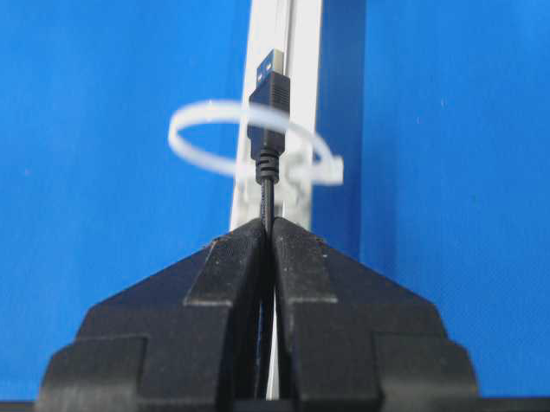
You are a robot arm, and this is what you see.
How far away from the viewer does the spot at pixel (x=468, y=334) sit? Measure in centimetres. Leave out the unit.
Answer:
21.8
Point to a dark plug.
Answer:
(x=270, y=86)
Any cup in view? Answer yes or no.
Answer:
no
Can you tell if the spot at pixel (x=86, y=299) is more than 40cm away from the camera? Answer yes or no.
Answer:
no
